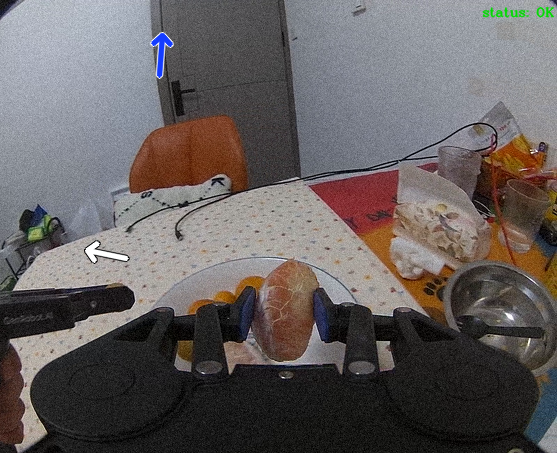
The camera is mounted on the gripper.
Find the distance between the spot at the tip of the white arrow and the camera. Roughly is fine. 42 cm
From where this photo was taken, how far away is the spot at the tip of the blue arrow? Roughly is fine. 114 cm
